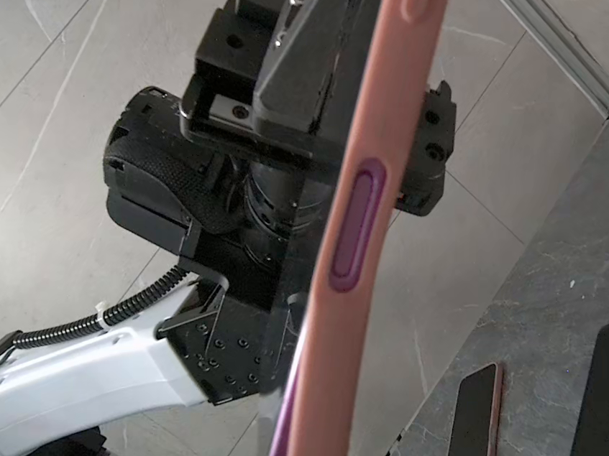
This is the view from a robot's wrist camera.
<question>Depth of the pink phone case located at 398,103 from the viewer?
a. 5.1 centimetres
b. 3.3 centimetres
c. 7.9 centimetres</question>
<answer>c. 7.9 centimetres</answer>
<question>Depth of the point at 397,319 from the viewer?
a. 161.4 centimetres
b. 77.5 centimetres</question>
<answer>b. 77.5 centimetres</answer>
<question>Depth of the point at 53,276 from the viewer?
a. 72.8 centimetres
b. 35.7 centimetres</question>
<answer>a. 72.8 centimetres</answer>
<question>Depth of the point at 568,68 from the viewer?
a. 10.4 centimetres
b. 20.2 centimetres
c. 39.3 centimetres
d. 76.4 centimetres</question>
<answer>d. 76.4 centimetres</answer>
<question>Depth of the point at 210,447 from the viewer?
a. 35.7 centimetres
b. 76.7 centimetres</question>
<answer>b. 76.7 centimetres</answer>
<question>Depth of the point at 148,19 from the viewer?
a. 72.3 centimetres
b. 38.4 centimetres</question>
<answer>a. 72.3 centimetres</answer>
